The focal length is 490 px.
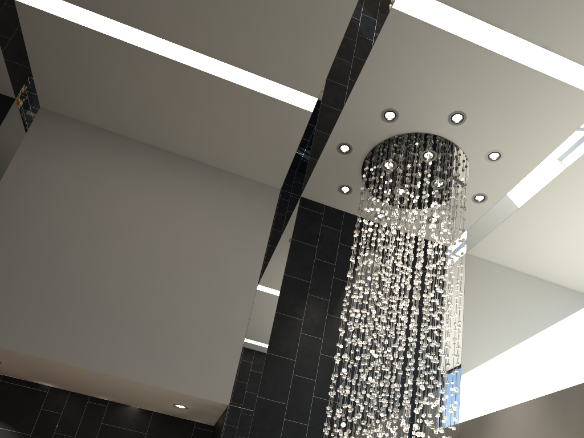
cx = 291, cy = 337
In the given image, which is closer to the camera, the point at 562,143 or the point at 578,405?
the point at 578,405

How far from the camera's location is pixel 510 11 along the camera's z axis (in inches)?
167

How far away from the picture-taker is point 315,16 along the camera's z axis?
4.57 metres

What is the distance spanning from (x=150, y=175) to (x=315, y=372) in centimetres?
329

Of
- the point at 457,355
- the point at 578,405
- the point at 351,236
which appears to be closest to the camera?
the point at 578,405

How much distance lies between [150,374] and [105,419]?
4.67 feet

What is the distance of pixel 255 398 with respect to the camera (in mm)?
5687

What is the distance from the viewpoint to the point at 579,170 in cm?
563

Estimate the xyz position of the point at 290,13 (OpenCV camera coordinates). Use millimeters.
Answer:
(-19, -3021, 4596)

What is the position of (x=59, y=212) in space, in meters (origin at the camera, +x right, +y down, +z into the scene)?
(-2.75, -1.48, 5.82)

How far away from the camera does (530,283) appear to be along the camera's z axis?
7516 mm

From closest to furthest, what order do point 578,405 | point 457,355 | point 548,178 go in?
point 578,405 < point 457,355 < point 548,178

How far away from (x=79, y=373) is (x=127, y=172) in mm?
2630

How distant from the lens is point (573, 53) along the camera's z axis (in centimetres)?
446

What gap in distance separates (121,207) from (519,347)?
571 centimetres

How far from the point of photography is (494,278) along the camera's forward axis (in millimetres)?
7351

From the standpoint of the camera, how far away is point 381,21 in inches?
178

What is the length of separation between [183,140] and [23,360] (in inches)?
131

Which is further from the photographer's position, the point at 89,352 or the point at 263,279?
the point at 263,279

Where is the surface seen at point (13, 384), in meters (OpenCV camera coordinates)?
(-3.52, 0.60, 6.22)

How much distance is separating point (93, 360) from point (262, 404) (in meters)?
1.92

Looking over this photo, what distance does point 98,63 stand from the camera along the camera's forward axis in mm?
5484

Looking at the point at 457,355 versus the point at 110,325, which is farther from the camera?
the point at 110,325
